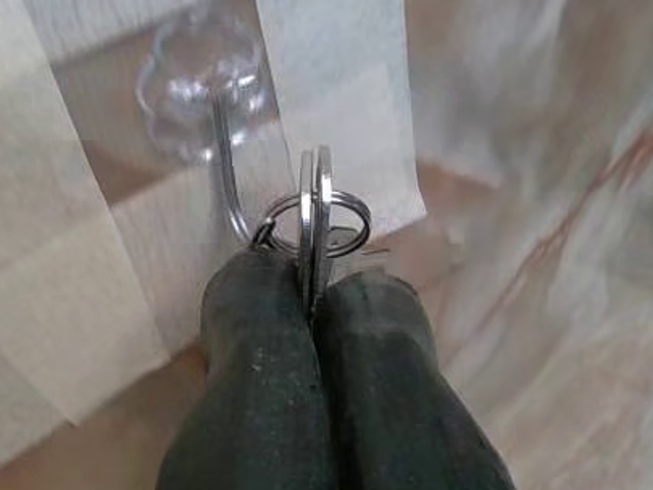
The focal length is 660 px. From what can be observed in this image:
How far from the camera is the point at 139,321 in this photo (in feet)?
0.37

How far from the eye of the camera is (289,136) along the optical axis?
4.74 inches

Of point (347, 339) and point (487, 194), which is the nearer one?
point (347, 339)

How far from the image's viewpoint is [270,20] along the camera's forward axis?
0.353 feet

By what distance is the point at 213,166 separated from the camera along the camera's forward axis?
0.365 feet

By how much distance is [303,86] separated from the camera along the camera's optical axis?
118mm

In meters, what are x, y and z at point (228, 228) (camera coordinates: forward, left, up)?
(0.119, 0.018, 0.003)

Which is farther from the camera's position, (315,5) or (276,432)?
(315,5)

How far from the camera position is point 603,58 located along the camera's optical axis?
195 mm

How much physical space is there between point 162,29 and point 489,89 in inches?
3.55

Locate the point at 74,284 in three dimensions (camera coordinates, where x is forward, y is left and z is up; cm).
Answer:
(10.2, 4.1, -0.6)

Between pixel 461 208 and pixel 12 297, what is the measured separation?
116 mm

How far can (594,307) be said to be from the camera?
28.8cm

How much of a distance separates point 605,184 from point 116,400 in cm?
18.7

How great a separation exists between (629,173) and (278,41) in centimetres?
18.3

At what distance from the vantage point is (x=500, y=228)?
0.20m

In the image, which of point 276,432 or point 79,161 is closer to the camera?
point 276,432

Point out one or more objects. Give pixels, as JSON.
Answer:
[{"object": "clear hook", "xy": [220, 149]}, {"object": "key ring", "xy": [349, 200]}]
